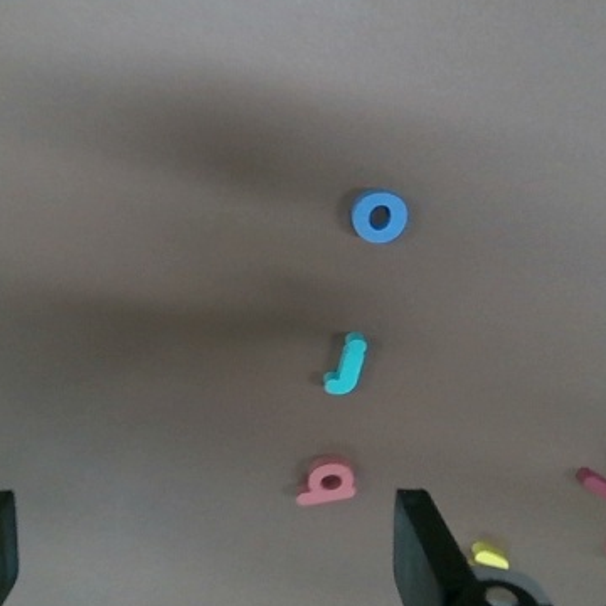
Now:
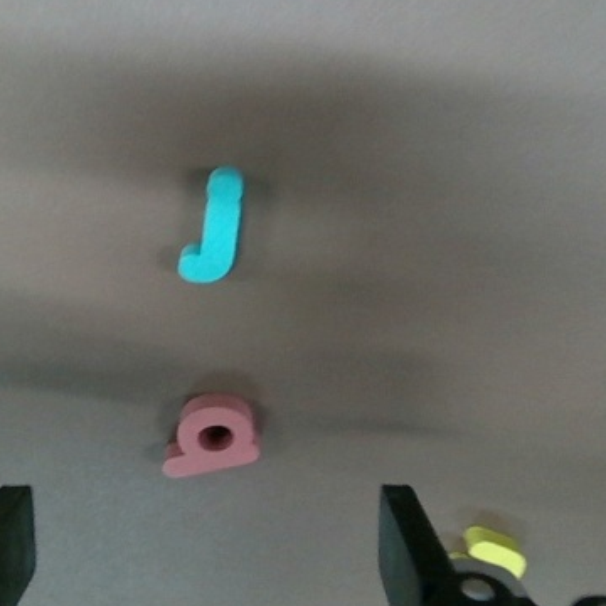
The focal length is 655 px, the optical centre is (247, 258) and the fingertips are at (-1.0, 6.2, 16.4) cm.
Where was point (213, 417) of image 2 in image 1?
[331, 469]
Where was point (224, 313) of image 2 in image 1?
[346, 410]
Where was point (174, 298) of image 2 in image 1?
[317, 400]
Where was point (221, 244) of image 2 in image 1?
[351, 374]
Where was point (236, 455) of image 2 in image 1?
[342, 492]
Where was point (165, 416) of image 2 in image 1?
[299, 468]
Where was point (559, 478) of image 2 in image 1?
[531, 513]
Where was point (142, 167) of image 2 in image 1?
[308, 330]
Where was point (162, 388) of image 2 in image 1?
[300, 451]
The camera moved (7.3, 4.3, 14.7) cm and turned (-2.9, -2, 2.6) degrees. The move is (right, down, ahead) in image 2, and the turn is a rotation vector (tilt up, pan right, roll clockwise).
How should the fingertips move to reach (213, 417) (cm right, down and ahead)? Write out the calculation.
In image 1: (331, 469)
Lens distortion: small
Corrected for the turn = (331, 469) rotated by (2.9, 2, -2.6) degrees = (362, 430)
Parallax in x = 362 - 213 = 149 px
Pixels from centre = 362 - 247 = 115 px
Depth = (focal length × move right - pixels from centre × move ahead) / parallax = (655 × 7.3 - 115 × 14.7) / 149 = (4781.5 - 1690.5) / 149 = 3091 / 149 = 20.7 cm
Right of the camera = (x - centre x) × depth / focal length = (213 - 247) × 20.7 / 655 = -1.1 cm
Down from the camera = (y - centre y) × depth / focal length = (417 - 258) × 20.7 / 655 = 5.0 cm
From the fingertips = (right, down, depth) - fingertips = (-1.1, 5.0, 20.7) - (-1.0, 6.2, 16.4) = (-0.1, -1.2, 4.3) cm
Between the fingers? no
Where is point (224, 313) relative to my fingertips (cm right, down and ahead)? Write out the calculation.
In image 1: (346, 410)
Lens distortion: small
Corrected for the turn = (346, 410) rotated by (2.9, 2, -2.6) degrees = (374, 371)
Parallax in x = 374 - 224 = 150 px
Pixels from centre = 374 - 247 = 127 px
Depth = (focal length × move right - pixels from centre × move ahead) / parallax = (655 × 7.3 - 127 × 14.7) / 150 = (4781.5 - 1866.9) / 150 = 2914.6 / 150 = 19.4 cm
Right of the camera = (x - centre x) × depth / focal length = (224 - 247) × 19.4 / 655 = -0.7 cm
Down from the camera = (y - centre y) × depth / focal length = (313 - 258) × 19.4 / 655 = 1.6 cm
From the fingertips = (right, down, depth) - fingertips = (-0.7, 1.6, 19.4) - (-1.0, 6.2, 16.4) = (0.3, -4.6, 3.0) cm
Between the fingers? no
